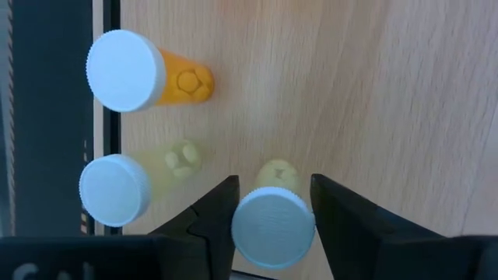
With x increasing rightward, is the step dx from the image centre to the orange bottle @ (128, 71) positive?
no
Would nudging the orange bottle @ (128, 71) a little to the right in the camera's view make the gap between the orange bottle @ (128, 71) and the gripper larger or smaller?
smaller
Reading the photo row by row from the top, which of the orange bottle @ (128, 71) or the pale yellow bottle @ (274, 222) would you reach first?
the orange bottle
